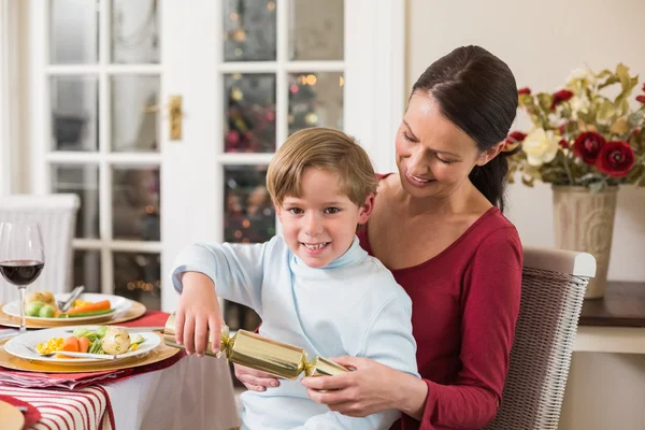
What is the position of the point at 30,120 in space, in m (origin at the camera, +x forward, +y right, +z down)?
(3.46, -1.31, -0.42)

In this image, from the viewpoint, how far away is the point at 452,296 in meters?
1.37

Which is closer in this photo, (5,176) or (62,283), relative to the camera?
(62,283)

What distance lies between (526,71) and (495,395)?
169 centimetres

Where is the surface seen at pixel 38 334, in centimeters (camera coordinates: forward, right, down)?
(136, -50, 21)

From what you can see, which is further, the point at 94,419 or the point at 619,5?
the point at 619,5

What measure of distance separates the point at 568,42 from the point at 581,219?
727 mm

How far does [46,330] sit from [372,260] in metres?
0.60

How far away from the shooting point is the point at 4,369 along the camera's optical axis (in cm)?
122

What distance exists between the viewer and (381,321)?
3.84 ft

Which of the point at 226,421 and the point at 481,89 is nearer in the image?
the point at 481,89

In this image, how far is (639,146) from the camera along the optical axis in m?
2.28

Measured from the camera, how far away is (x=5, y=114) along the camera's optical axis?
3373 mm

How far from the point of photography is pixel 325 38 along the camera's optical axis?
315cm

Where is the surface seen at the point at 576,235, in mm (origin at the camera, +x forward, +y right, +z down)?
(2340, 772, 64)

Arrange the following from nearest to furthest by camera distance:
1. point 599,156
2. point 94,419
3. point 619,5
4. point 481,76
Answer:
point 94,419 < point 481,76 < point 599,156 < point 619,5

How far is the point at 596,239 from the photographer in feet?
7.64

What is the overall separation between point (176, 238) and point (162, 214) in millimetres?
119

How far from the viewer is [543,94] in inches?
90.9

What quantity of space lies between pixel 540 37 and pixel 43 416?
2224 mm

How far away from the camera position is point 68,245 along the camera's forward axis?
2738 mm

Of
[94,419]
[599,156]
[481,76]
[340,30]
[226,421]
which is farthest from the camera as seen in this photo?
[340,30]

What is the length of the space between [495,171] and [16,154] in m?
2.54
